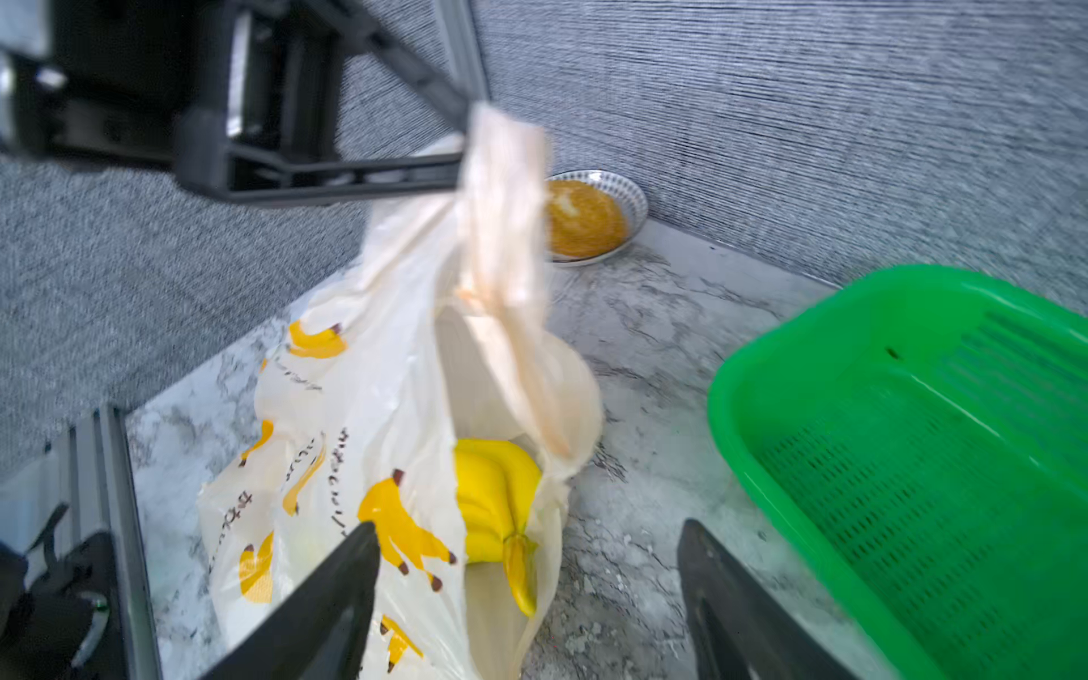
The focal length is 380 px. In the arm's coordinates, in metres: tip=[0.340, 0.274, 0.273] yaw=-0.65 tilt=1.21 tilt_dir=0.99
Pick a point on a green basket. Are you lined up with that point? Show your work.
Green basket: pixel (901, 414)
Where the gripper would land, going straight down: (591, 652)
Offset right in the image ≈ 0.294 m
Offset up in the image ≈ 0.157 m
Image right, in the arm's axes = (cos(yaw), sin(yaw)) = (cos(-0.65), sin(-0.65)) = (0.796, -0.605)
Image up, in the arm's axes = (-sin(yaw), cos(yaw)) = (0.605, 0.796)
Move = offset right × image right + offset up × image up = 0.294 × (0.796, -0.605) + 0.157 × (0.605, 0.796) = (0.329, -0.053) m
Goal = tip + move = (0.340, 0.274) + (0.329, -0.053) = (0.669, 0.221) m
Distance to move = √(0.329² + (-0.053)²) = 0.333 m
Lined up (within 0.02 m)? 0.333 ≥ 0.02, so no
